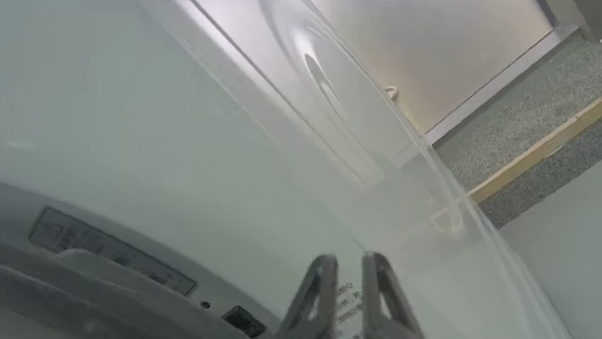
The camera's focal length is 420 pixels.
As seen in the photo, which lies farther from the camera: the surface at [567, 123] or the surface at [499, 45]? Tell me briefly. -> The surface at [499, 45].
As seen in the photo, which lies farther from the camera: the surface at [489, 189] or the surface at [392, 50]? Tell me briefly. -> The surface at [392, 50].
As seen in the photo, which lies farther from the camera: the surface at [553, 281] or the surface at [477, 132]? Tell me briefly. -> The surface at [477, 132].
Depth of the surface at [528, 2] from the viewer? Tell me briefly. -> About 1027 mm.
